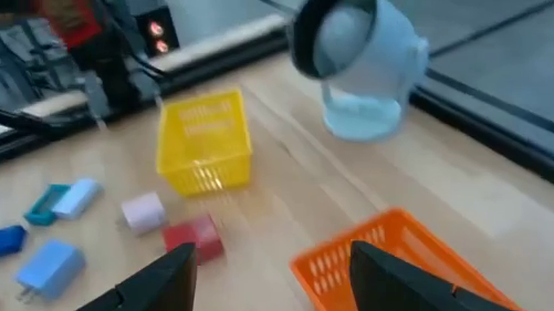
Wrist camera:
- For the part of the orange slotted plastic tray @ (393, 231) to be deleted by the crop, which half of the frame should be trimmed off, right or left?
= right
- If you kept only the pixel columns with index above width / 2, would the part of the orange slotted plastic tray @ (393, 231) still be visible?
= yes
- To push the light blue block @ (85, 188) off the farther of the photo's left and right edges, which side of it do I poke, left or right?
= left
